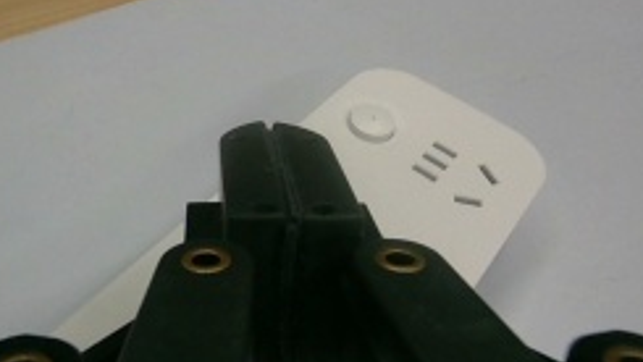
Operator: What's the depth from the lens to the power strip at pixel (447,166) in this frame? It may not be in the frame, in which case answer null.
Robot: 17.6 centimeters
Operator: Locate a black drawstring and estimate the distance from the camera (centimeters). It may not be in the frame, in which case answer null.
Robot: null
